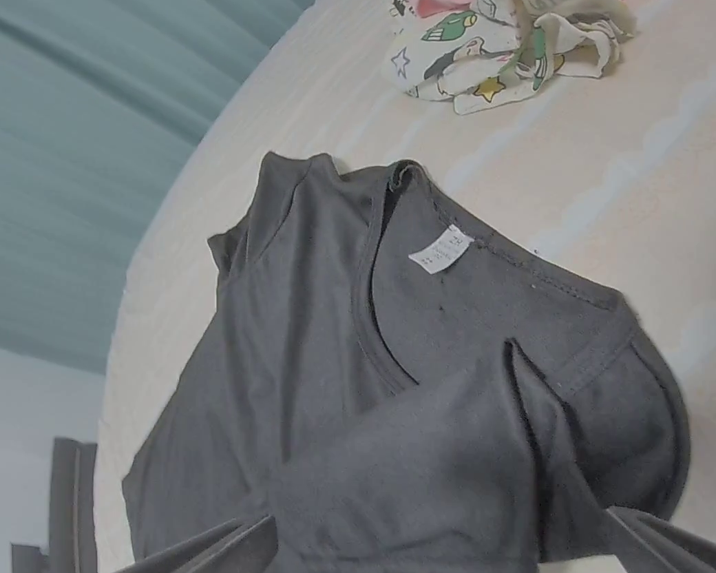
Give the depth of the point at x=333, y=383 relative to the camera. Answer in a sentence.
Seen from the camera, the point at x=333, y=383 lies at a depth of 21.2 cm.
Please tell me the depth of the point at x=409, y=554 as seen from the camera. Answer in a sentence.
Relative to the camera, the point at x=409, y=554 sits at a depth of 12.9 cm.
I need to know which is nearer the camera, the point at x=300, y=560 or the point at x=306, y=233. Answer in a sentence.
Of the point at x=300, y=560 and the point at x=306, y=233, nearest the camera position is the point at x=300, y=560.
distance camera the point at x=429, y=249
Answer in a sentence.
The camera's distance to the point at x=429, y=249 comes out to 19.3 cm.
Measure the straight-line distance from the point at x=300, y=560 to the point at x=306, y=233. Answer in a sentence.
In the real scene, the point at x=300, y=560 and the point at x=306, y=233 are separated by 23.5 cm, point to point.
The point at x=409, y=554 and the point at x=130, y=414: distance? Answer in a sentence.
The point at x=409, y=554 and the point at x=130, y=414 sit about 68.3 cm from each other.
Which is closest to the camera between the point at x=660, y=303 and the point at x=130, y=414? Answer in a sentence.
Between the point at x=660, y=303 and the point at x=130, y=414, the one that comes first in depth is the point at x=660, y=303.
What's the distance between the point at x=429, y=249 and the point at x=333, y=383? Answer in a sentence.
The direct distance between the point at x=429, y=249 and the point at x=333, y=383 works out to 9.7 cm.
